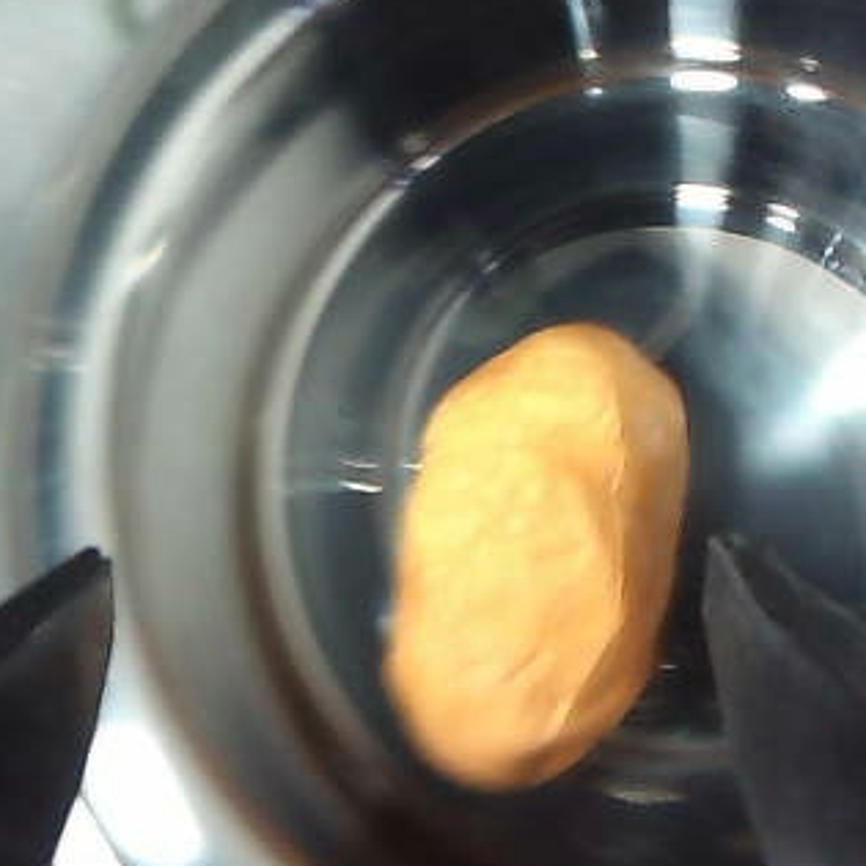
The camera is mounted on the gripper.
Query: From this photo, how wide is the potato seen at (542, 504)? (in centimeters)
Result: about 5.3 cm
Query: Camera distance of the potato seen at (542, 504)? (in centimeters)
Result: about 23.4 cm
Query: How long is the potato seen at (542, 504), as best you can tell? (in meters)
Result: about 0.089 m
